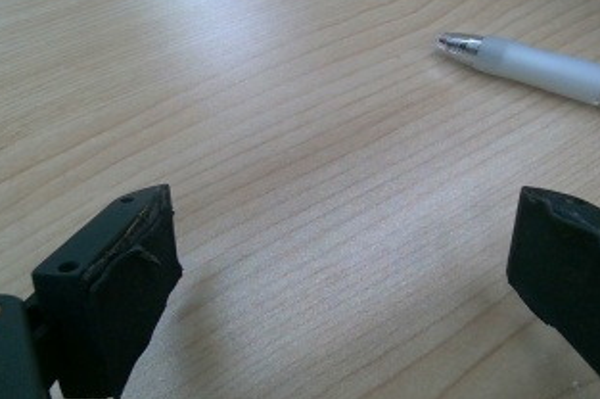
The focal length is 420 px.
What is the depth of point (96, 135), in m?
0.137
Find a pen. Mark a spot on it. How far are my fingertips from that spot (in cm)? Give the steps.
Where the fingertips would meet: at (338, 209), depth ≈ 11.2 cm
Pen: at (579, 79), depth ≈ 12.7 cm
Ahead = object depth - fingertip depth = 12.7 - 11.2 = 1.5 cm
Right of the fingertips ≈ 7.6 cm
Down from the fingertips ≈ -4.0 cm
Straight-line distance = √(ahead² + right² + down²) = √(1.5² + 7.6² + (-4.0)²) = 8.7 cm
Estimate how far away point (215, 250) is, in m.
0.115
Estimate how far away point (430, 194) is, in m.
0.120
